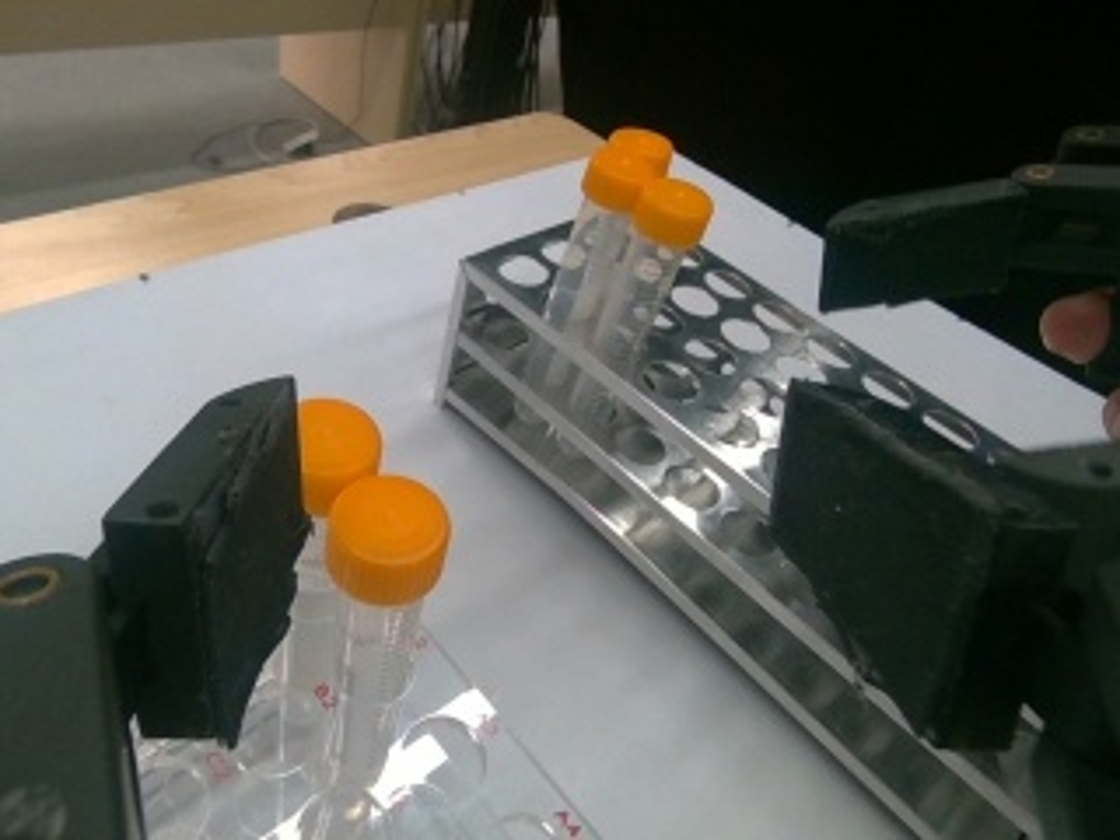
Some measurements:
Query: To hold on to the orange cap at pixel x=386, y=516 with a single half-width crop, which side should I cut away, right or left?
Result: right
Query: Moving sideways at a steady speed, the orange cap at pixel x=386, y=516 would exit the picture quickest by heading which way, right or left?
Result: left
